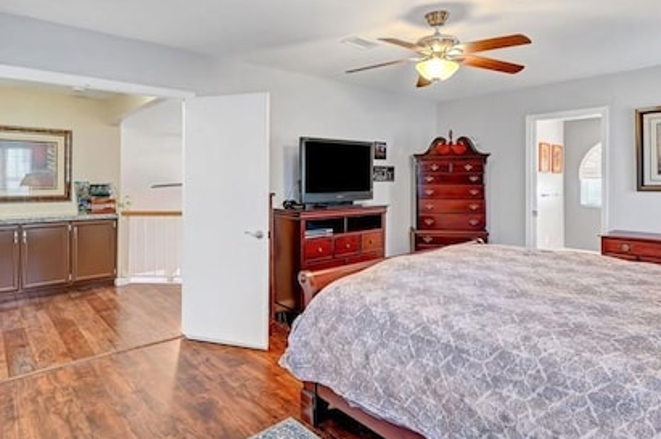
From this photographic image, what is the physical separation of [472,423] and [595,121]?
5.80 meters

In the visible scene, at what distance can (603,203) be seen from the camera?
15.0 feet

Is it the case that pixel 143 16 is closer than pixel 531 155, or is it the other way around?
pixel 143 16

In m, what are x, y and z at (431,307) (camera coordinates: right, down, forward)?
(0.44, 0.38, 2.00)

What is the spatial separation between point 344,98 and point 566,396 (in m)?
3.91

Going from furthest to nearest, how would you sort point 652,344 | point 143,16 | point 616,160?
point 616,160, point 143,16, point 652,344

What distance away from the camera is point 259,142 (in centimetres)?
346

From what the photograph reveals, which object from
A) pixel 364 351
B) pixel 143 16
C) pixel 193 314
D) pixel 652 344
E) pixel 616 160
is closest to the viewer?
pixel 652 344

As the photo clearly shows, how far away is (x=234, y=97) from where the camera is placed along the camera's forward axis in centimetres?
348

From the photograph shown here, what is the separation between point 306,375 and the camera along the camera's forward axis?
236 centimetres

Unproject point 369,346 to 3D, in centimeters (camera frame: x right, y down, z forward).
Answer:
(17, 56, 207)

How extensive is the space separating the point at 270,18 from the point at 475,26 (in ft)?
4.61

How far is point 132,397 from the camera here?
276cm

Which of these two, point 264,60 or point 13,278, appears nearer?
point 264,60

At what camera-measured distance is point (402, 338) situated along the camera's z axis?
76.6 inches

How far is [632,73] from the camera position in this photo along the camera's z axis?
4283 millimetres

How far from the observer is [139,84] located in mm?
3357

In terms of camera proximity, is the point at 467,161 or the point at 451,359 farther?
the point at 467,161

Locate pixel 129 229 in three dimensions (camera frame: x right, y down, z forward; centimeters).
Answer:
(-247, 10, 549)

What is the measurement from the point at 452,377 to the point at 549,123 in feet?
16.1

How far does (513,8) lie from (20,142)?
5198 mm

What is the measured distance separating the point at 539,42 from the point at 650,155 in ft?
5.93

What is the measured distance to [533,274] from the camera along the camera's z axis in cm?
257
